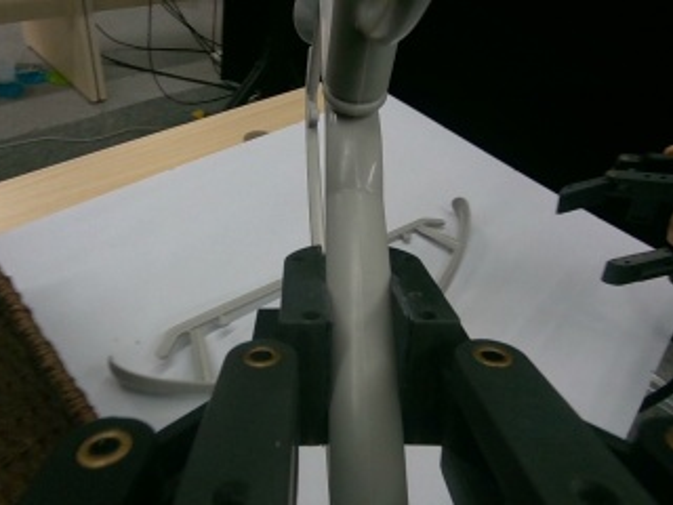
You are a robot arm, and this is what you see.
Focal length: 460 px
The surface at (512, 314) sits 47 cm from the camera.
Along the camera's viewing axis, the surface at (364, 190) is 12 cm out.
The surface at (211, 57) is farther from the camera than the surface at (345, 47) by 195 cm.
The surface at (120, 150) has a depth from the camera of 54 cm.
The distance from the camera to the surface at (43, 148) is 146 cm.
